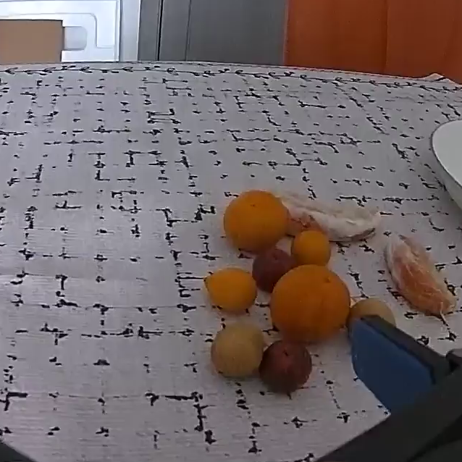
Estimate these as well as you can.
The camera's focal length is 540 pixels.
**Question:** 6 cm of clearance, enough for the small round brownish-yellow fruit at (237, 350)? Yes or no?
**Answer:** yes

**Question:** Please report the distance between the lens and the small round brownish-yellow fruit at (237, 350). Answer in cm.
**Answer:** about 24.0 cm

